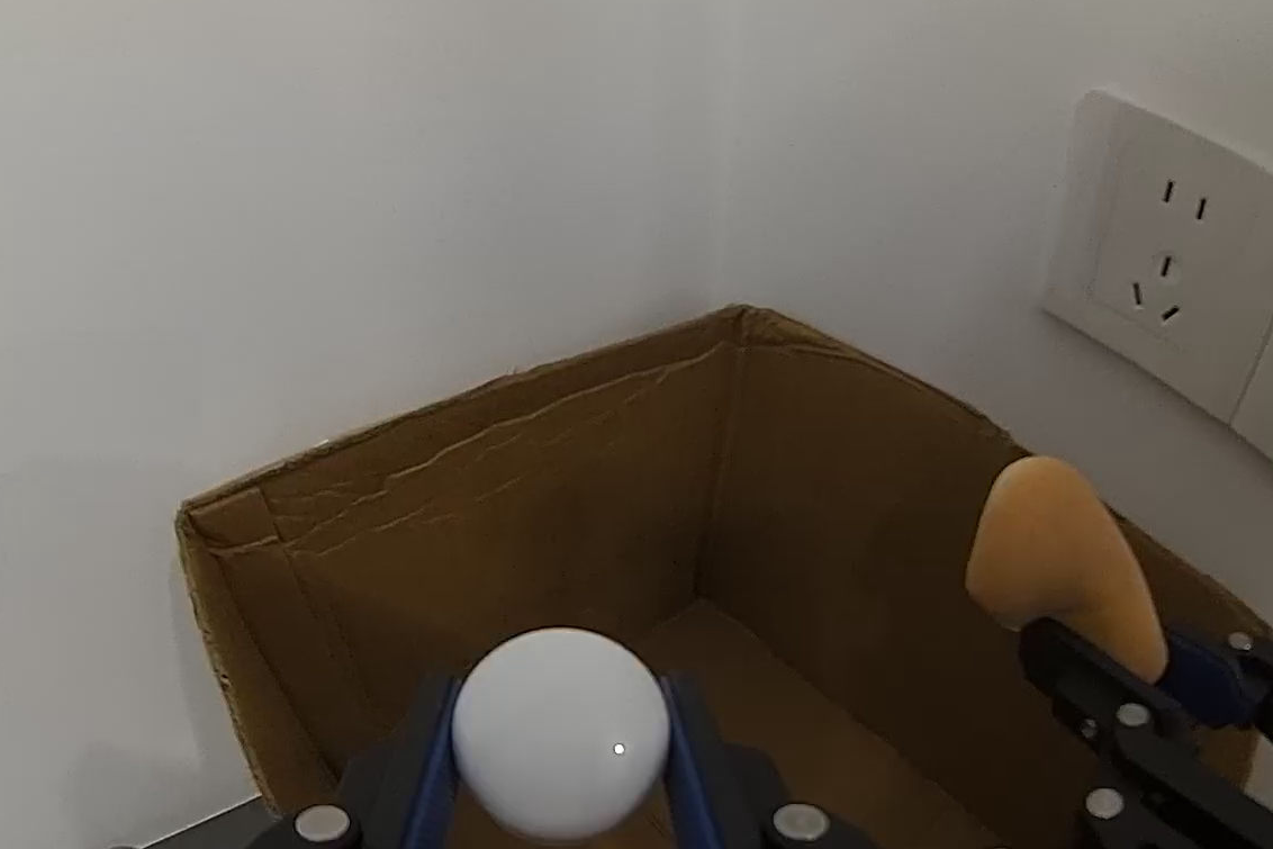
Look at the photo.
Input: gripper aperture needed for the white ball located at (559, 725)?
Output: Approximately 0.033m
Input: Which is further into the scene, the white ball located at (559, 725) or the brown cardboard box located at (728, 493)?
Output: The brown cardboard box
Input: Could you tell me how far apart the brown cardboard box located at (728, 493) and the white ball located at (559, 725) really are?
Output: Approximately 0.306m
